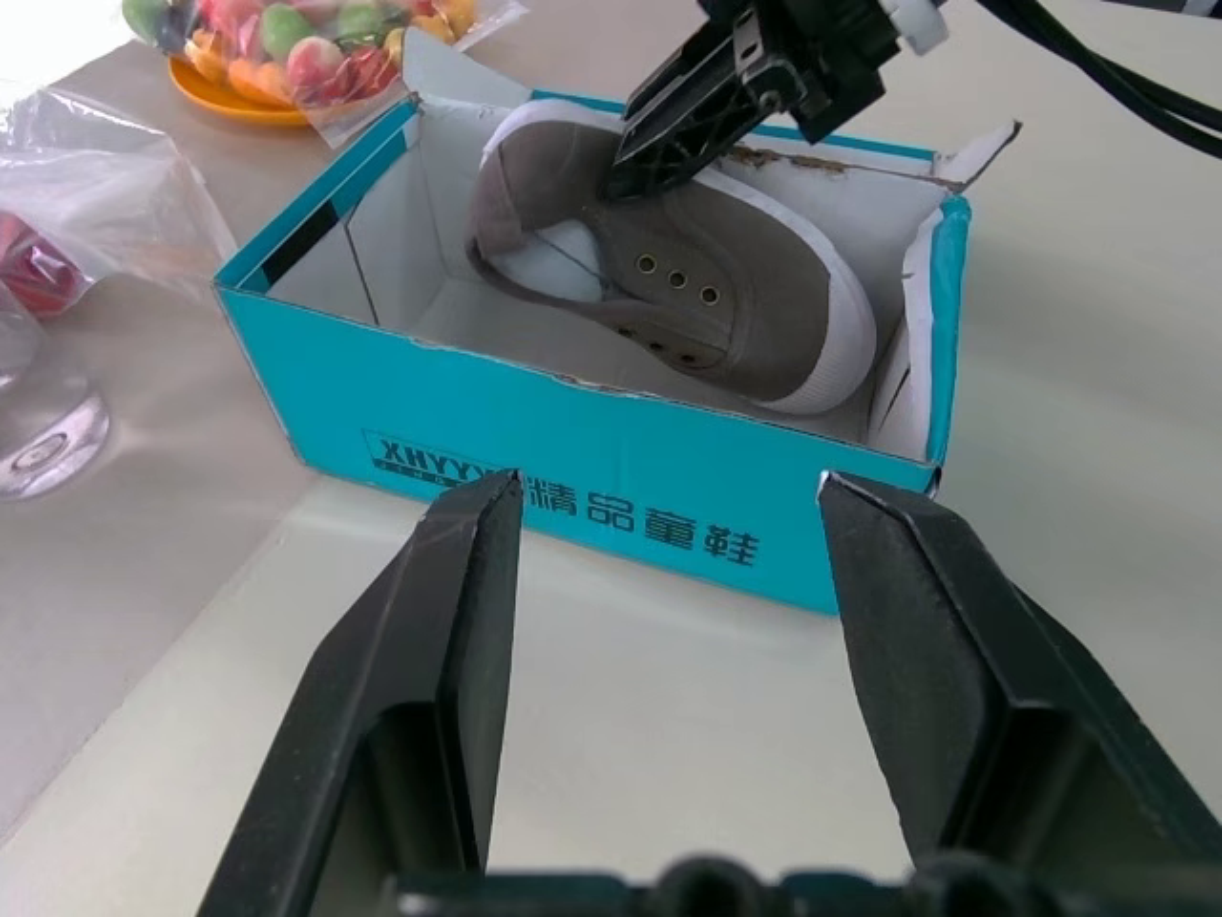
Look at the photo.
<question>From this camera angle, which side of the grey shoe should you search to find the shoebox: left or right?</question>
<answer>Left</answer>
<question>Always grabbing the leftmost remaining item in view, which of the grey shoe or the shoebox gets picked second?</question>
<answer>The grey shoe</answer>
